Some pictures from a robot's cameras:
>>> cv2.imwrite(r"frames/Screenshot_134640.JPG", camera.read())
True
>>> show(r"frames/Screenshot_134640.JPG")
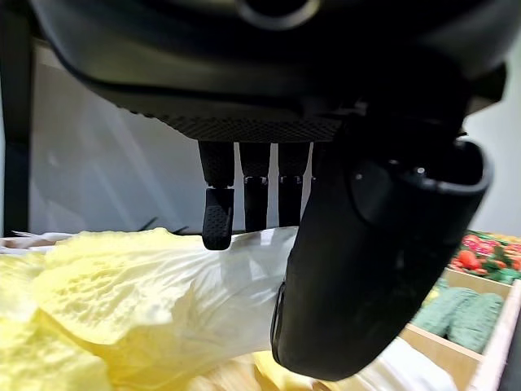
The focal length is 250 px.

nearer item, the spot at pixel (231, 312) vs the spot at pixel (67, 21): spot at pixel (67, 21)
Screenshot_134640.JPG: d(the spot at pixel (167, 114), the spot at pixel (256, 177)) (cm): 9.3
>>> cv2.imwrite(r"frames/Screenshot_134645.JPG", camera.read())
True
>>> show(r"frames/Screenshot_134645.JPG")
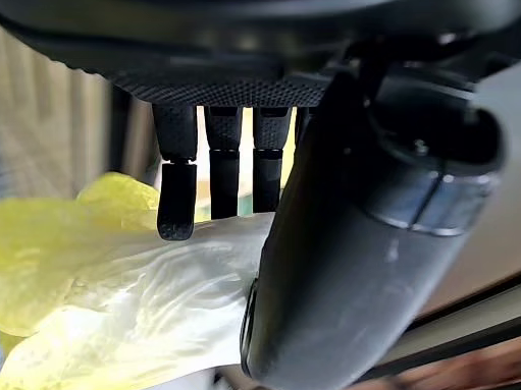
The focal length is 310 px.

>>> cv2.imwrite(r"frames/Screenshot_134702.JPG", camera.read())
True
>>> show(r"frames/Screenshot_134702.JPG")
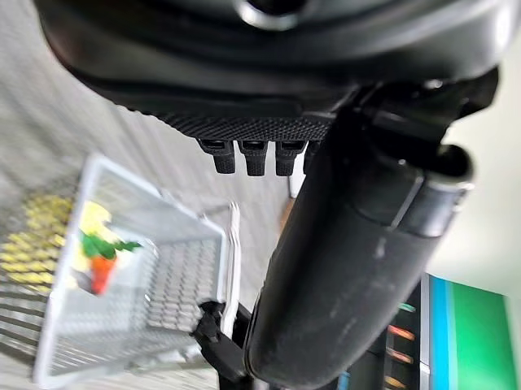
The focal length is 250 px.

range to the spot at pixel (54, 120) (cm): 61.8
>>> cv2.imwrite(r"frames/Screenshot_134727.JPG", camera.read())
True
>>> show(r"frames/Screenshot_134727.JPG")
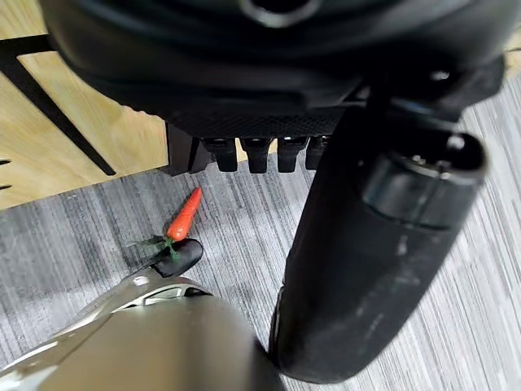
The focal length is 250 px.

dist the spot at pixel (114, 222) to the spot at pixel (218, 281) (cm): 28.8
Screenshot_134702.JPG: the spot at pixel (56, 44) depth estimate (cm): 4.3
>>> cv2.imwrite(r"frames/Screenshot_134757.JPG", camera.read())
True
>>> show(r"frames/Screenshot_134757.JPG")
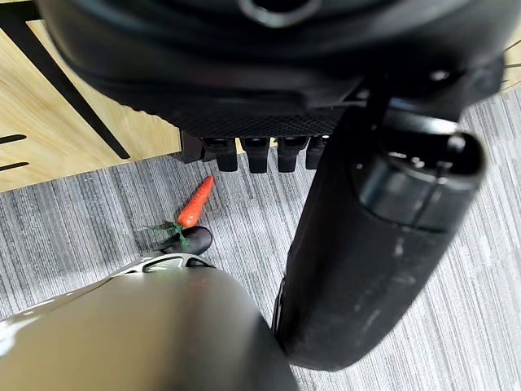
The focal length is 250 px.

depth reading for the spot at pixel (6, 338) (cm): 8.6
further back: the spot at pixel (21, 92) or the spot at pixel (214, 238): spot at pixel (214, 238)
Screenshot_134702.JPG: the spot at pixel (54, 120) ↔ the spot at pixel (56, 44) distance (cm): 79.5
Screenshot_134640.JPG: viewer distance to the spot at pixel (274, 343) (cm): 10.4
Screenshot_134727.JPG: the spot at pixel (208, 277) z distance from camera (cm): 62.4
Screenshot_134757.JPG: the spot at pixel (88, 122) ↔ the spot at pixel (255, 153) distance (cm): 27.6
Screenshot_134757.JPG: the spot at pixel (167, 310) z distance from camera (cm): 10.0
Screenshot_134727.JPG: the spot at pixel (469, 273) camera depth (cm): 91.1
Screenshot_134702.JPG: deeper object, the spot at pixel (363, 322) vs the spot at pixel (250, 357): spot at pixel (250, 357)
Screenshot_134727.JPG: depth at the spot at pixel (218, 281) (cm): 63.0
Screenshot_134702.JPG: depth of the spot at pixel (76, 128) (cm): 66.6
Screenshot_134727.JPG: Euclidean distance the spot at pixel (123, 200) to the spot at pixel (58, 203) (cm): 13.5
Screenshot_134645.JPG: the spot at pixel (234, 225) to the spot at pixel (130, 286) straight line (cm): 5.4
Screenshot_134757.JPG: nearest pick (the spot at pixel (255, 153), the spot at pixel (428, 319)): spot at pixel (255, 153)
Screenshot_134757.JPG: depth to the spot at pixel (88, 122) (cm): 30.4
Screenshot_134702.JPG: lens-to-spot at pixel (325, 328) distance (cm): 7.0
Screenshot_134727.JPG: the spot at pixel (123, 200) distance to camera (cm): 59.3
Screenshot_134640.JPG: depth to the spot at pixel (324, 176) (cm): 6.1
